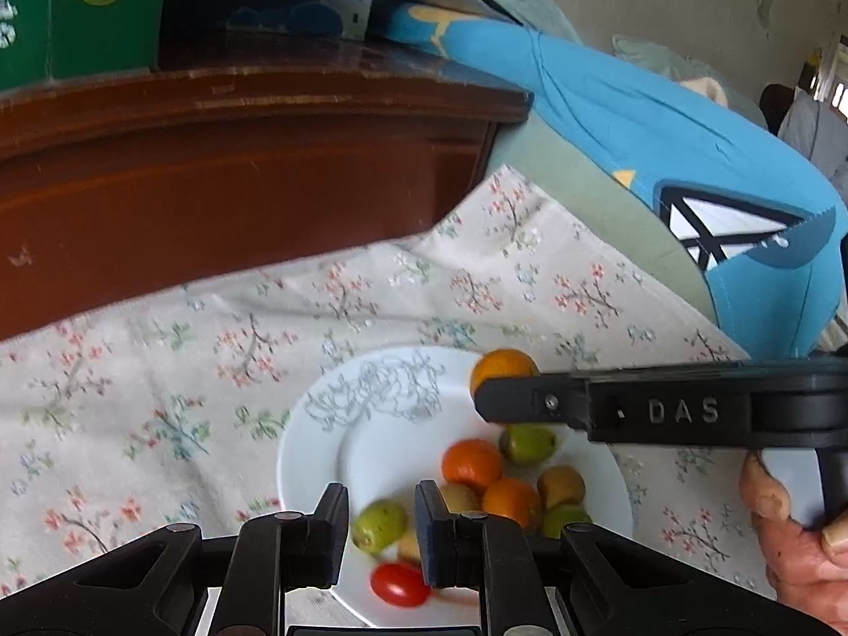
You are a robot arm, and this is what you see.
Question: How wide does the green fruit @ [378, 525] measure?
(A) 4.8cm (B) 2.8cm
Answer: (B) 2.8cm

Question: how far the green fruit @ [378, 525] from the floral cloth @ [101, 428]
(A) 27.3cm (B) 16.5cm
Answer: (B) 16.5cm

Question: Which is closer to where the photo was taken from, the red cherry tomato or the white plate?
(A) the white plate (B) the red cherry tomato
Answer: (B) the red cherry tomato

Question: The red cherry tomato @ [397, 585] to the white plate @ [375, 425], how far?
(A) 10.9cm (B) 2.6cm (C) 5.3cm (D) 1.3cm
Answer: (A) 10.9cm

